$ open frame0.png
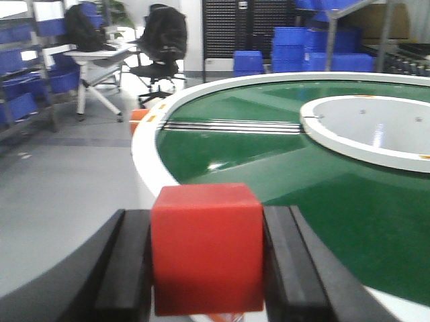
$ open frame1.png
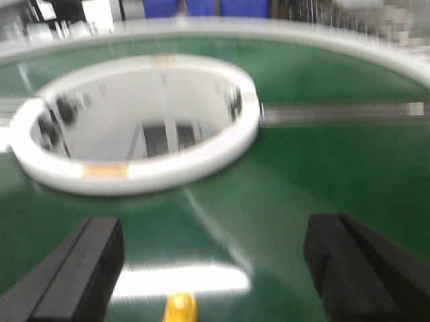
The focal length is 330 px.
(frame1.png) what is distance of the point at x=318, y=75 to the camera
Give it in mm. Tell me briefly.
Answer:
It's about 1052 millimeters away.
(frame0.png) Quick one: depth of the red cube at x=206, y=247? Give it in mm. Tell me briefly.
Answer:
Close to 104 millimeters.
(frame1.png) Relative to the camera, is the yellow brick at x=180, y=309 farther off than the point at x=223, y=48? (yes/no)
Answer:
No.
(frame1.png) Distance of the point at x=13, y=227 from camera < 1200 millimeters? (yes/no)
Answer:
Yes.
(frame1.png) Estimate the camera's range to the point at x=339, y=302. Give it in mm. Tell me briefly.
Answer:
That's 95 millimeters.
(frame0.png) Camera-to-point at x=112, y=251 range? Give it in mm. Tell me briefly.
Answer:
Maybe 97 millimeters.
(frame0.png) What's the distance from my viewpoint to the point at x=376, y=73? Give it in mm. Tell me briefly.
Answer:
The depth is 1828 millimeters.
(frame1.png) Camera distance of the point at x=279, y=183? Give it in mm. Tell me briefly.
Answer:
Around 614 millimeters.
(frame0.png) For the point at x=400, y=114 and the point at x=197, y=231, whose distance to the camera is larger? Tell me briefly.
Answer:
Probably the point at x=400, y=114.
